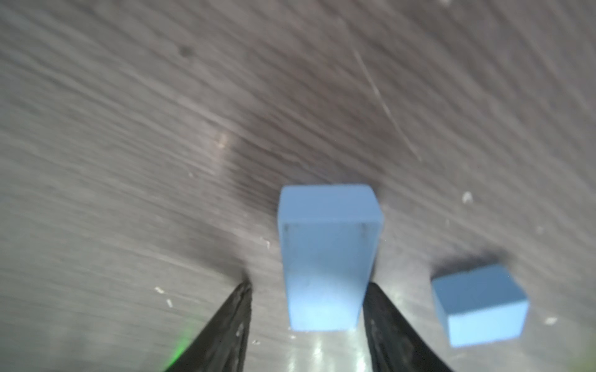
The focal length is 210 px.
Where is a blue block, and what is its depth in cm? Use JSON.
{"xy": [481, 303], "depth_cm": 8.1}
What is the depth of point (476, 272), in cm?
8.8
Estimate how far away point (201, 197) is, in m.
0.069
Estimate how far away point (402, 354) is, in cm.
6.1
